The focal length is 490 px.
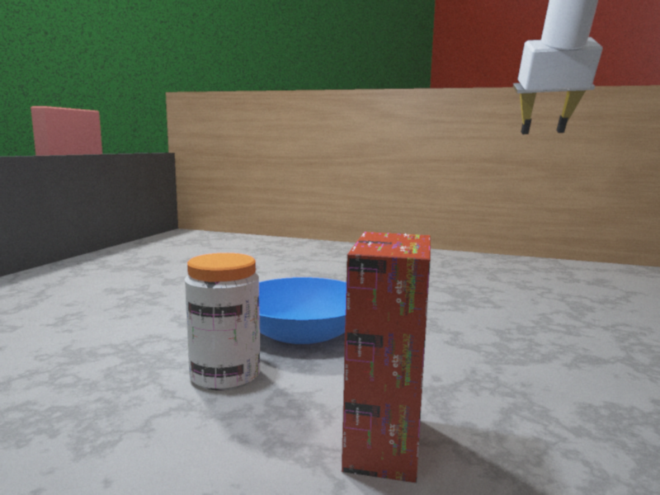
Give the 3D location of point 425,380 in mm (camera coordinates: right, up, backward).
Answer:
(108, -151, -558)

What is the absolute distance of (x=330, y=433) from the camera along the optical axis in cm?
45.3

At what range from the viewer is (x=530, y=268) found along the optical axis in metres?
1.075

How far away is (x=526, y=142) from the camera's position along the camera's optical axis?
1141 millimetres

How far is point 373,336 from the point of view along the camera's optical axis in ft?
1.216

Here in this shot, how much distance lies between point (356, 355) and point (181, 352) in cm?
32.4

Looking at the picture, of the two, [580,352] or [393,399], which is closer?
[393,399]

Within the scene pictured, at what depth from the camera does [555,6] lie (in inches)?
25.38

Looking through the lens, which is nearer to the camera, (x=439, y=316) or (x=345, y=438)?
(x=345, y=438)

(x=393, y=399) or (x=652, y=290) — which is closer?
(x=393, y=399)

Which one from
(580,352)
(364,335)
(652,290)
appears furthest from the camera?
(652,290)

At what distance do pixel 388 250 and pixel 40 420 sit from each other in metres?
0.370

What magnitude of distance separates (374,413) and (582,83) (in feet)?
1.911

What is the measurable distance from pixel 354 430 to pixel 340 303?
35.5 centimetres

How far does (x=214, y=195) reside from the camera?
55.76 inches

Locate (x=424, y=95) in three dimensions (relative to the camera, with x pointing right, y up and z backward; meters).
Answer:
(0.229, 0.368, -1.188)

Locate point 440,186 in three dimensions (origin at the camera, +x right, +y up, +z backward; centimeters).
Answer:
(27.5, 15.1, -121.9)

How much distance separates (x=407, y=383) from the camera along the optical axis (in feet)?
1.223

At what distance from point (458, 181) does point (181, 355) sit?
2.724 feet

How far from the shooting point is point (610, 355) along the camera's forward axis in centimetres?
63.5

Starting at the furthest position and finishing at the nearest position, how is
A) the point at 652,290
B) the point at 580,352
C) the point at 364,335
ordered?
the point at 652,290, the point at 580,352, the point at 364,335

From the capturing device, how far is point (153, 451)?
423mm

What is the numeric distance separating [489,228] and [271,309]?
68.6cm
